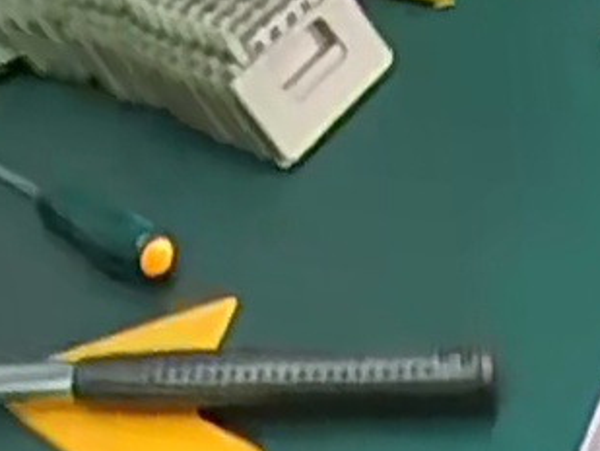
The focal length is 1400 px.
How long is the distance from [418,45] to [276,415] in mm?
227

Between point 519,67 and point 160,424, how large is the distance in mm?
247

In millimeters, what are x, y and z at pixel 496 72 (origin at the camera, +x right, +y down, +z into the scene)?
(86, -67, 608)

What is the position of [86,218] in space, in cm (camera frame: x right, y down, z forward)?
(-7.8, -0.2, 52.8)

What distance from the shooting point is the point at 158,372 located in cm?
45.5

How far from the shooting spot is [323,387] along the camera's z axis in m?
0.440

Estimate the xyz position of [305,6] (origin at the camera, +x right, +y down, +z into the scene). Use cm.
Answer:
(0.3, -9.1, 58.4)

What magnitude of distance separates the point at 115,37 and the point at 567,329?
0.239 metres

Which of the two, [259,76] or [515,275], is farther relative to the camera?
[515,275]

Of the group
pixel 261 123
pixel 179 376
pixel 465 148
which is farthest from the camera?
pixel 465 148

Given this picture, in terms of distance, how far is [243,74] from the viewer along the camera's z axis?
555 mm

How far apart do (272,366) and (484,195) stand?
0.207 metres

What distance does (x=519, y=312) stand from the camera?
636mm

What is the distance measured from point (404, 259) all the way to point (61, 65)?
0.173m

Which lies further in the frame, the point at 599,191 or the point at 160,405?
the point at 599,191

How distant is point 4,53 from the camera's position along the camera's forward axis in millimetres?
636

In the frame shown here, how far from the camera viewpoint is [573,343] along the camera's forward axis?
0.637 m

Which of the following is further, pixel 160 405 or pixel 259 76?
pixel 259 76

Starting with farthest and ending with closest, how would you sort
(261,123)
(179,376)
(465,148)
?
(465,148), (261,123), (179,376)

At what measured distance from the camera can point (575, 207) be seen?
1.997 feet

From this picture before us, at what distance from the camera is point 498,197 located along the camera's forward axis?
2.025 feet

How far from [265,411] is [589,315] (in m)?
0.232

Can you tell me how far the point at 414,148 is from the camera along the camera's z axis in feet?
2.004
